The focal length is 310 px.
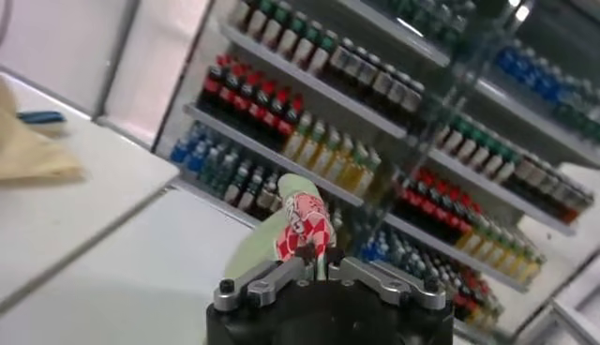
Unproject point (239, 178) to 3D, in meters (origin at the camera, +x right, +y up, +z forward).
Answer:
(-0.278, -0.005, 1.425)

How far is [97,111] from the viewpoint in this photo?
204.6 cm

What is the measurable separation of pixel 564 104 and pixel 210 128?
1.654m

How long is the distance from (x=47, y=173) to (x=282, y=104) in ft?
3.310

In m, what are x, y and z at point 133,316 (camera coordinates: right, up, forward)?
(-0.180, -0.150, 0.331)

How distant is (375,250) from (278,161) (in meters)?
0.643

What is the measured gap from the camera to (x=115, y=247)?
1.296 feet

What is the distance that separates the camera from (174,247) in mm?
450

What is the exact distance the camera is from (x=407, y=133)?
135.3 centimetres

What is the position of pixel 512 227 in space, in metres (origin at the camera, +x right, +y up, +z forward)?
(1.166, -0.273, 1.684)

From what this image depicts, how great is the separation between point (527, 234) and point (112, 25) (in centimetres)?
277.9

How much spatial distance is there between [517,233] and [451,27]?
3.589 ft

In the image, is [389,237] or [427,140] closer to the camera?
[427,140]

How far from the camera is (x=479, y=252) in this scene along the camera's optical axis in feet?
4.953

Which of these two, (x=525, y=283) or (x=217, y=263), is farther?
(x=525, y=283)

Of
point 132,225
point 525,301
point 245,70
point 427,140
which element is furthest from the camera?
point 525,301

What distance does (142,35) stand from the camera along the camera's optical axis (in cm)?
194.8

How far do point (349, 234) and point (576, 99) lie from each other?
116.8 cm

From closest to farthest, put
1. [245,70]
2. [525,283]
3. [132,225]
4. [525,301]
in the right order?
[132,225], [245,70], [525,283], [525,301]

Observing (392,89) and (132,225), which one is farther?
(392,89)

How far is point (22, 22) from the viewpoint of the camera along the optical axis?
187.8 centimetres

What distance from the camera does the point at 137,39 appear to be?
76.99 inches

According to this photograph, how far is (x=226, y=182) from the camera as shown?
1433 millimetres
